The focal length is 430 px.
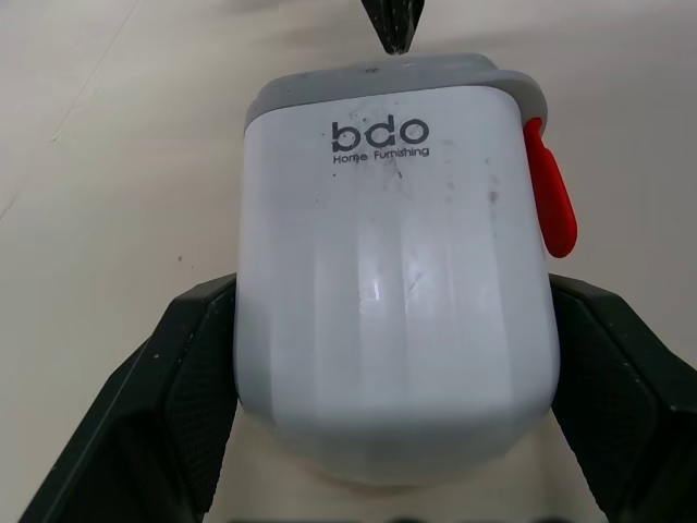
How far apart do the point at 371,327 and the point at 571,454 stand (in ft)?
0.16

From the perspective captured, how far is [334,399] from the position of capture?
0.07m

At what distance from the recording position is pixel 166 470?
6.2cm

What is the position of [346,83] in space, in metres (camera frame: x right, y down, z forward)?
(-0.001, -0.038, 0.090)

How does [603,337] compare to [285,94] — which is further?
[285,94]

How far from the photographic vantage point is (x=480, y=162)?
0.08m

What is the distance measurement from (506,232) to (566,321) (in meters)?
0.02

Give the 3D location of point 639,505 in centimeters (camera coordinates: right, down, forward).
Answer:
(4.3, 3.6, 6.3)

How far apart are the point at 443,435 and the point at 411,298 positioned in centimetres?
2.2

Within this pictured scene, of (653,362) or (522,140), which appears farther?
(522,140)

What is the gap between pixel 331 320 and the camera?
0.236 ft

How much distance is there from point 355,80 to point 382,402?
2.55 inches

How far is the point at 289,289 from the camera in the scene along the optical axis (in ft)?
0.24

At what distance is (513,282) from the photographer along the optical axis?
7.3 centimetres

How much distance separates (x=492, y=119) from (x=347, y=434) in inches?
2.52

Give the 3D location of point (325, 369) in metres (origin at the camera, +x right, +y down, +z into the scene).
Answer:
(-0.004, 0.017, 0.069)

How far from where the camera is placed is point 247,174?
9.1cm

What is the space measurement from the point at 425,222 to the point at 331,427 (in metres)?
0.04

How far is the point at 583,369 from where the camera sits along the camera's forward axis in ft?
0.23

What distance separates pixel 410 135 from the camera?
8.2cm
